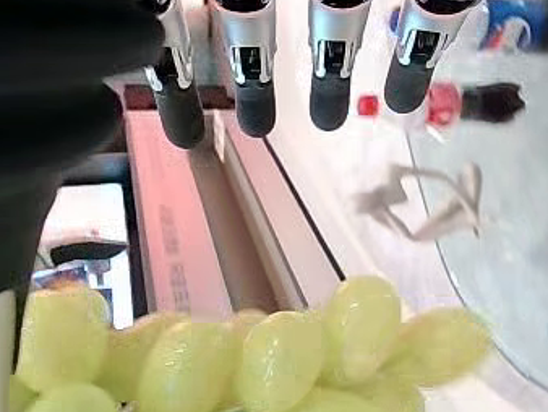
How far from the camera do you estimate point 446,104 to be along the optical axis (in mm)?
586

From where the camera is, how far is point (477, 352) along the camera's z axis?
0.415 feet

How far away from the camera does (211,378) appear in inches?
5.20

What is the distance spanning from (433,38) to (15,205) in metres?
0.151

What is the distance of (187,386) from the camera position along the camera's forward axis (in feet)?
0.429

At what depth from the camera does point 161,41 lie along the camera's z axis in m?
0.067

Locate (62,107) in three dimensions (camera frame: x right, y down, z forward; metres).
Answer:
(-0.021, -0.010, 0.053)

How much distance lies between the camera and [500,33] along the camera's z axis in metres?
0.517

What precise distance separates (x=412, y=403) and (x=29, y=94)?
0.352 feet

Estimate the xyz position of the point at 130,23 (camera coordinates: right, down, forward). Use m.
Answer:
(-0.016, -0.021, 0.061)

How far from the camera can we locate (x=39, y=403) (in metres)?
0.130

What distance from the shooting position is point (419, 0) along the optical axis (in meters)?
0.155

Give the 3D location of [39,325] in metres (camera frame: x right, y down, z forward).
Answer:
(-0.063, 0.032, 0.139)

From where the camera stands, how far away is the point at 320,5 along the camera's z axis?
0.153 m

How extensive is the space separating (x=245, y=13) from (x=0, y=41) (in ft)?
0.266
